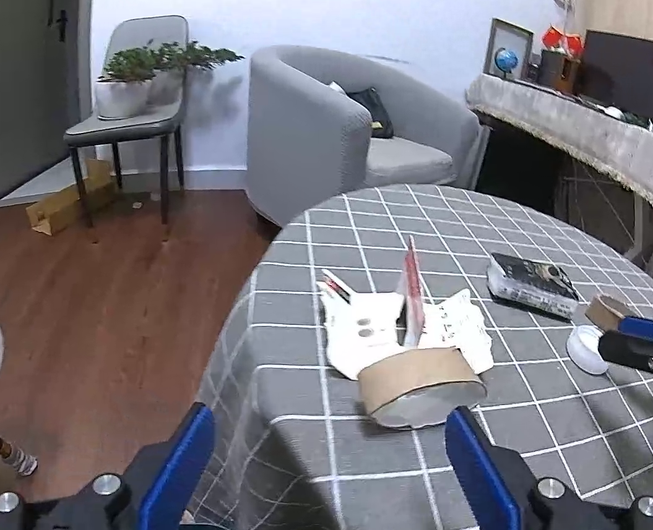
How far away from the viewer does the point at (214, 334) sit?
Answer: 924 mm
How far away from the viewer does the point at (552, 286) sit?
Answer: 256 mm
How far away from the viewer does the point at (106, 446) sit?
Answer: 612 mm
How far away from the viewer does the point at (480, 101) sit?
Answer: 1531 mm
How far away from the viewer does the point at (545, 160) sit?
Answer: 1513 mm
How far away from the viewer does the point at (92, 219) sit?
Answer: 1370 mm
